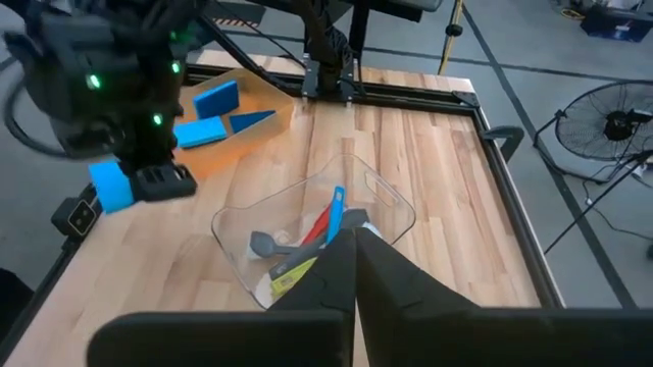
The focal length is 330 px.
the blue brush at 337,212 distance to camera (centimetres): 54.2
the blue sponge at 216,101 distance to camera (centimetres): 70.8
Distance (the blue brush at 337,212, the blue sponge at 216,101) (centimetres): 37.5
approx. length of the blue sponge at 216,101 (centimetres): 9.9
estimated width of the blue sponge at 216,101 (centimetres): 5.7
